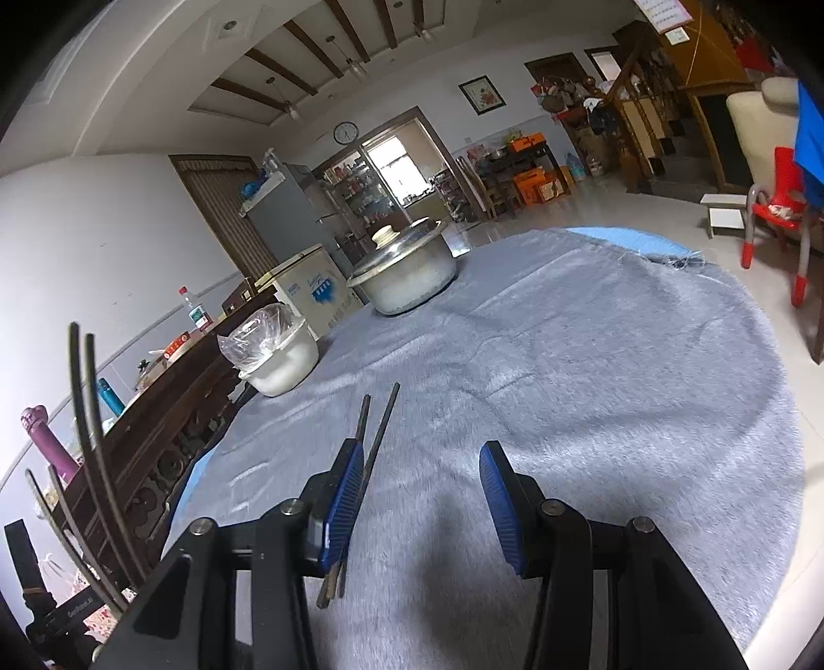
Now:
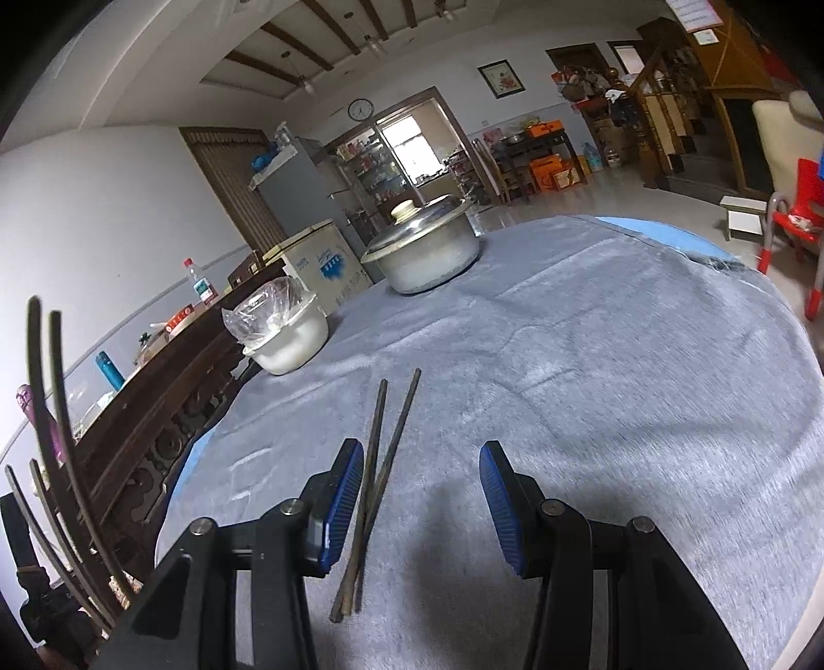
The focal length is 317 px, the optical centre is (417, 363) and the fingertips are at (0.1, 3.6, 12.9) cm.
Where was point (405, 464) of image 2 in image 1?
[383, 467]
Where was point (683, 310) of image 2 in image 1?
[639, 309]
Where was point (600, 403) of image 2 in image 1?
[554, 401]
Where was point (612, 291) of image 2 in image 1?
[574, 299]
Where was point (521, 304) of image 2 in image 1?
[490, 318]
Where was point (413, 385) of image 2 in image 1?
[392, 398]
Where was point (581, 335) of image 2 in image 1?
[541, 342]
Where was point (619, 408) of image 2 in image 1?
[571, 404]
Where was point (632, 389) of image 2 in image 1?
[585, 386]
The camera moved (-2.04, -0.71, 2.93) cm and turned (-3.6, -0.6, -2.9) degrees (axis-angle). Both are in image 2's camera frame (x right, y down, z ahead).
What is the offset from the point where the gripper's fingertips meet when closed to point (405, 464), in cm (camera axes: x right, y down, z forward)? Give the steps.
Same point in image 1: (383, 467)
Lens distortion: small
With the camera's turn undone = (383, 467) rotated by (3.6, 0.6, 2.9) degrees = (382, 444)
Parallax in x = 382 - 405 = -23 px
Pixels from centre = 382 - 417 = -35 px
Depth = (focal length × move right - pixels from centre × move ahead) / parallax = (317 × (-2.04) - (-35) × 2.93) / (-23) = (-646.68 - (-102.55)) / (-23) = -544.13 / (-23) = 23.7 cm
Right of the camera ≈ -1.0 cm
Down from the camera ≈ 7.8 cm
From the fingertips = (right, down, depth) - fingertips = (-1.0, 7.8, 23.7) - (0.1, 3.6, 12.9) = (-1.1, 4.2, 10.8) cm
Would closing now pinch that exact spot? no
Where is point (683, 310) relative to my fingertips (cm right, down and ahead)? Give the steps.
Same point in image 1: (639, 309)
Lens distortion: too large to triangulate
Depth ≈ 18.9 cm
Right of the camera ≈ 21.8 cm
Down from the camera ≈ -4.4 cm
From the fingertips = (right, down, depth) - fingertips = (21.8, -4.4, 18.9) - (0.1, 3.6, 12.9) = (21.7, -8.0, 6.0) cm
Would closing now pinch that exact spot? no
